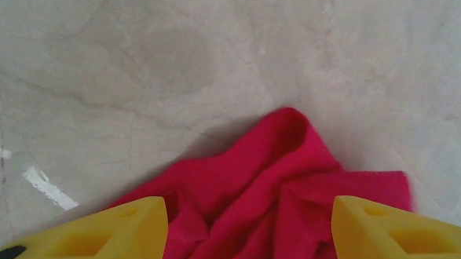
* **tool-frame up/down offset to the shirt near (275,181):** 4 cm down.
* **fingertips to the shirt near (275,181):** 7 cm.
